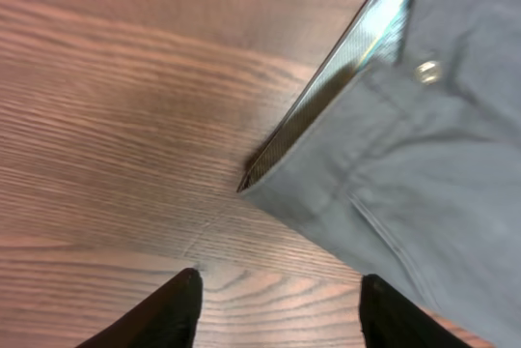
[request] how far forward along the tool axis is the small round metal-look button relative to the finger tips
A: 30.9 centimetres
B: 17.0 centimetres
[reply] B
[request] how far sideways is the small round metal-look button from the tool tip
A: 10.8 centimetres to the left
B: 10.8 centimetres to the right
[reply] B
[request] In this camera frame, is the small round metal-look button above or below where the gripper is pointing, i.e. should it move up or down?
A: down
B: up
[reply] B
